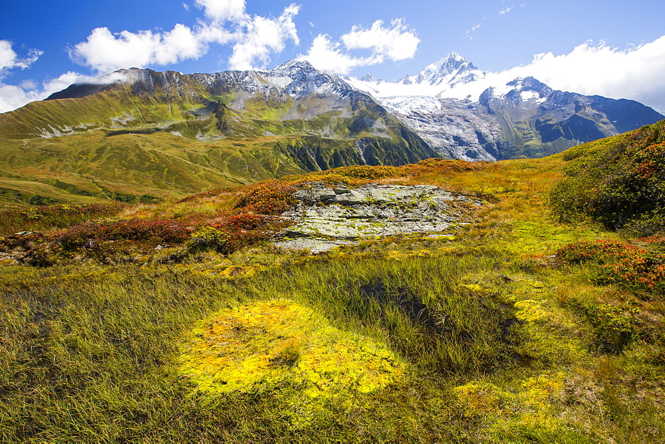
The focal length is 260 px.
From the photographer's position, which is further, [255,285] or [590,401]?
[255,285]

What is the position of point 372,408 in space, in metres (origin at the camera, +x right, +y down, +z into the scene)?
(0.74, 3.42, 4.72)

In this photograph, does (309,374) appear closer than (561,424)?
No

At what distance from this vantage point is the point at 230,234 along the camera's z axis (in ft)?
50.2

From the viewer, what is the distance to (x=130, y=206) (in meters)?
24.8

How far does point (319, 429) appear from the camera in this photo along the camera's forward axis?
14.6 feet

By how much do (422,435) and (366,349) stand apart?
2183 millimetres

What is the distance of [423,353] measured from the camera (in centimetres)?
597

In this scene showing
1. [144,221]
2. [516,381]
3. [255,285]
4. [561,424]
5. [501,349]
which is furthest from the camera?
[144,221]

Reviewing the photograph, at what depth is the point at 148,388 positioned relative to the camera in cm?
523

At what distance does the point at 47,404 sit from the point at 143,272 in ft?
23.8

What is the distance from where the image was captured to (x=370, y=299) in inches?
335

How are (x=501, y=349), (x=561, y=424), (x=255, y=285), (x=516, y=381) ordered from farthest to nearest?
(x=255, y=285) → (x=501, y=349) → (x=516, y=381) → (x=561, y=424)

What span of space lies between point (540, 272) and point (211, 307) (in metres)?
11.4

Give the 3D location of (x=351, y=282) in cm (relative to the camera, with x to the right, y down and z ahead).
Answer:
(73, 232, 992)

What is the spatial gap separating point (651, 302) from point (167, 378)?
36.8 feet

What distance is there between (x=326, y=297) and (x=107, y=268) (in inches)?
422

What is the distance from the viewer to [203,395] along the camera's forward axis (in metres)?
5.11

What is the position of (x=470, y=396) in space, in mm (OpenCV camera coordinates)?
(2563, 3242, 4785)

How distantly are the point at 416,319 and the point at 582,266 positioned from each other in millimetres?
6497

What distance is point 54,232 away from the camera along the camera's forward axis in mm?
15094

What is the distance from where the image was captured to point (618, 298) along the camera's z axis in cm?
661
